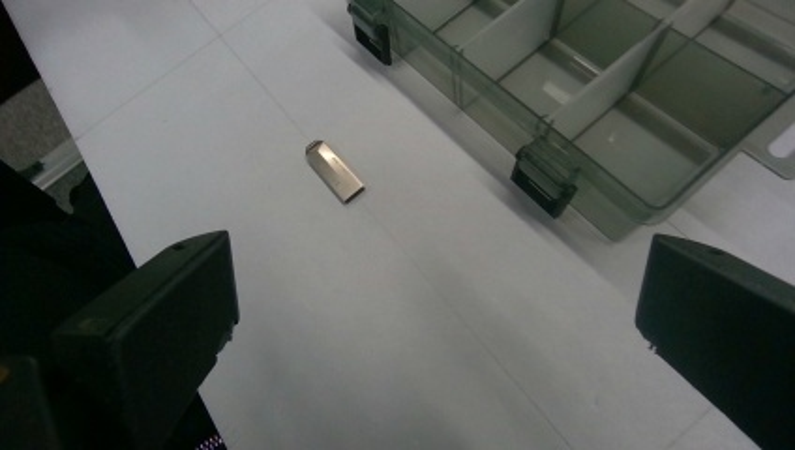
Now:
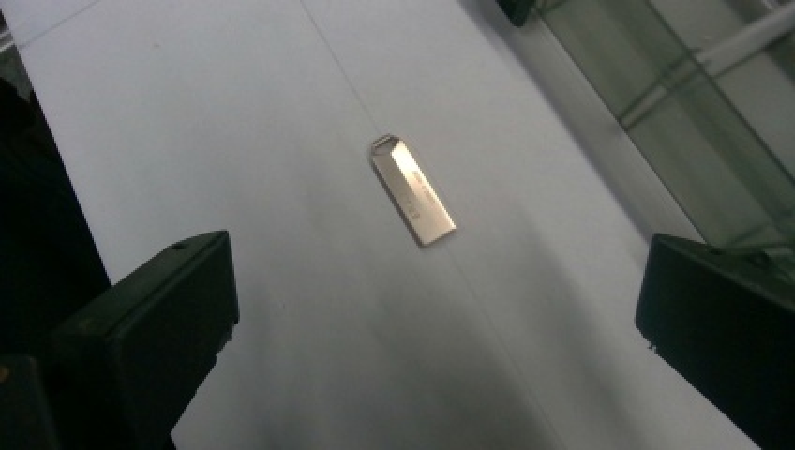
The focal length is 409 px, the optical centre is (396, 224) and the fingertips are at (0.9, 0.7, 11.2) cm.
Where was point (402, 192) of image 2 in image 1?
[327, 172]
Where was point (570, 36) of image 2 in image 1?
[424, 66]
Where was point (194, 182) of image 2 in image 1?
[194, 197]
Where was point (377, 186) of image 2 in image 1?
[313, 174]
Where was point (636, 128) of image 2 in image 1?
[469, 107]
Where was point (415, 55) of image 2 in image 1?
[328, 93]
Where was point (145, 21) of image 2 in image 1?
[156, 108]
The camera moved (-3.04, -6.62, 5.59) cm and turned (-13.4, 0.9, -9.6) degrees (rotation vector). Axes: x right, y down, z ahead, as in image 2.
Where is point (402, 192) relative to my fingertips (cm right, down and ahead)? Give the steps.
Match in image 1: (327, 172)
Lens distortion: small
With the camera's turn undone = (327, 172) rotated by (13.4, -0.9, 9.6) degrees = (334, 58)
Shift in y = 58 - 192 = -134 px
Pixels from centre = 58 - 224 = -166 px
Depth = (focal length * move down - pixels from centre * move ahead) / shift = (409 * (-6.62) - (-166) * 5.59) / (-134) = (-2707.58 - (-927.94)) / (-134) = -1779.64 / (-134) = 13.3 cm
Right of the camera = (x - centre x) * depth / focal length = (402 - 396) * 13.3 / 409 = 0.2 cm
Down from the camera = (y - centre y) * depth / focal length = (192 - 224) * 13.3 / 409 = -1.0 cm
Offset = (right, down, depth) - fingertips = (0.2, -1.0, 13.3) - (0.9, 0.7, 11.2) = (-0.7, -1.7, 2.1) cm
Would closing now pinch that exact spot? no
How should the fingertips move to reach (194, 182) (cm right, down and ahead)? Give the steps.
Match in image 1: (194, 197)
Lens distortion: small
With the camera's turn undone = (194, 197) rotated by (13.4, -0.9, 9.6) degrees = (191, 60)
Shift in y = 60 - 182 = -122 px
Pixels from centre = 60 - 224 = -164 px
Depth = (focal length * move down - pixels from centre * move ahead) / shift = (409 * (-6.62) - (-164) * 5.59) / (-122) = (-2707.58 - (-916.76)) / (-122) = -1790.82 / (-122) = 14.7 cm
Right of the camera = (x - centre x) * depth / focal length = (194 - 396) * 14.7 / 409 = -7.3 cm
Down from the camera = (y - centre y) * depth / focal length = (182 - 224) * 14.7 / 409 = -1.5 cm
Offset = (right, down, depth) - fingertips = (-7.3, -1.5, 14.7) - (0.9, 0.7, 11.2) = (-8.2, -2.2, 3.5) cm
Would closing now pinch that exact spot? no
